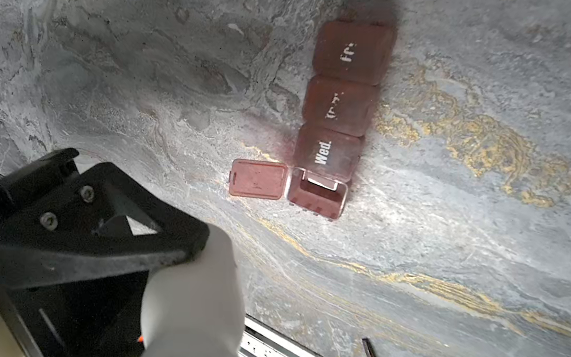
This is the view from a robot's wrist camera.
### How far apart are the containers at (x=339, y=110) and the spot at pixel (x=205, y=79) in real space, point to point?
116mm or so.

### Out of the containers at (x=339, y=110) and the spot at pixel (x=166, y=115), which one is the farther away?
The spot at pixel (x=166, y=115) is more distant.

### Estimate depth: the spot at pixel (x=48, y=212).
Roughly 119mm.

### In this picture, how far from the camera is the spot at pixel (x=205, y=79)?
About 282mm.

